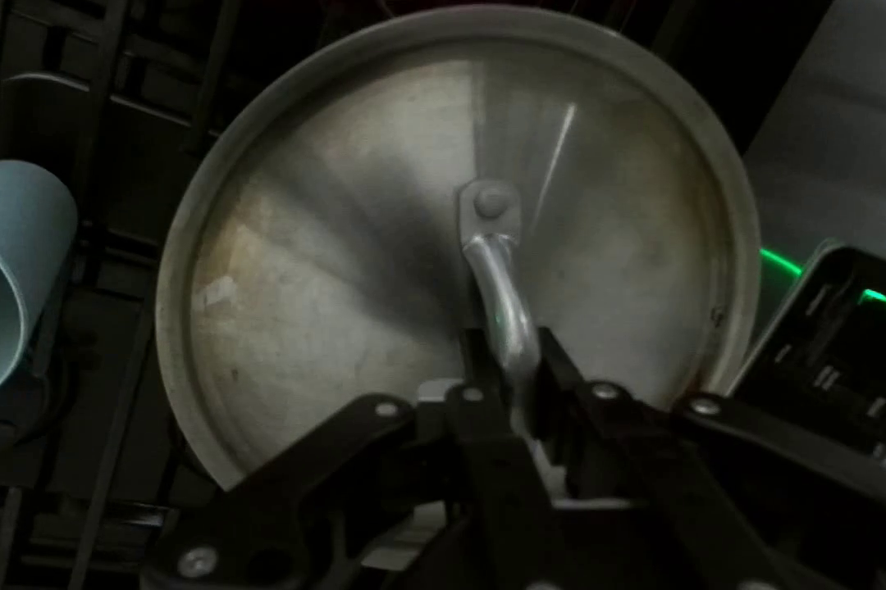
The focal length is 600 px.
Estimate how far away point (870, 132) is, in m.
0.394
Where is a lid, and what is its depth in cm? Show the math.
Location: (315, 288)
Opposite edges: (160, 279), (743, 172)
Apparent size = √((743 − 160)² + (279 − 172)²) = 593 px
Real size ≈ 18.3 cm
Depth = focal length × real size ÷ apparent size = 600 × 18.3 ÷ 593 = 18.5 cm
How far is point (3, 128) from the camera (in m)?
0.329
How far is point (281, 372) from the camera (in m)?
0.201
